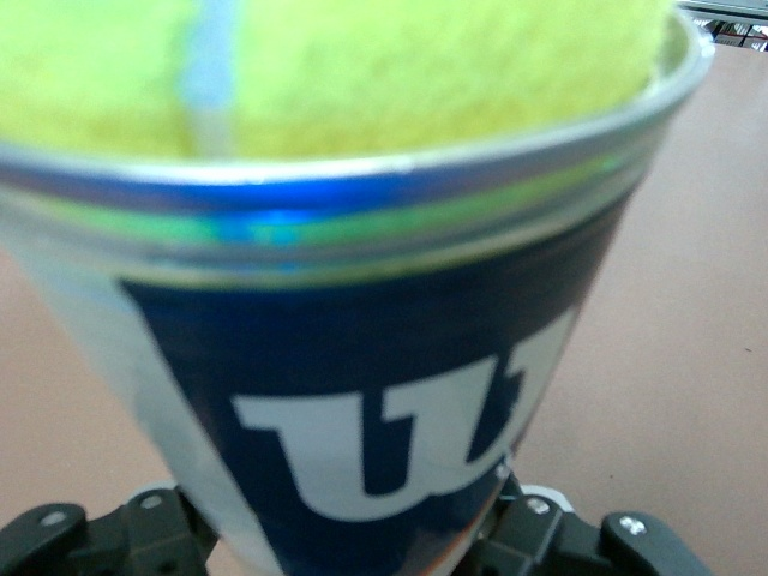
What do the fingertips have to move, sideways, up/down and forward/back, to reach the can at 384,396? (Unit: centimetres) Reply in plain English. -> It needs 1.0 centimetres to the right, 5.9 centimetres up and 10.2 centimetres back.
